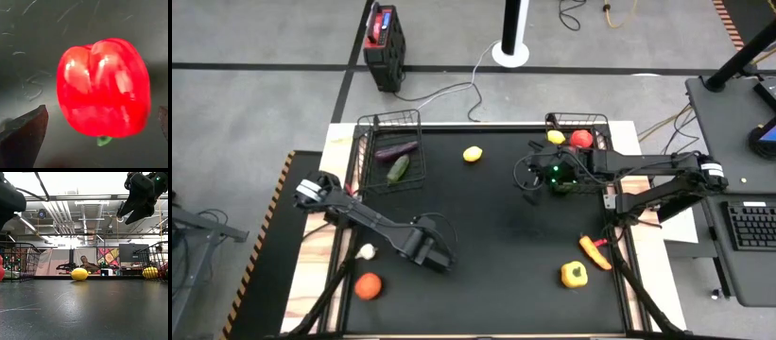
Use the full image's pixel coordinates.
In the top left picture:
Distance from the claw tips to the red pepper @ [102, 86] is estimated at 2.0 cm.
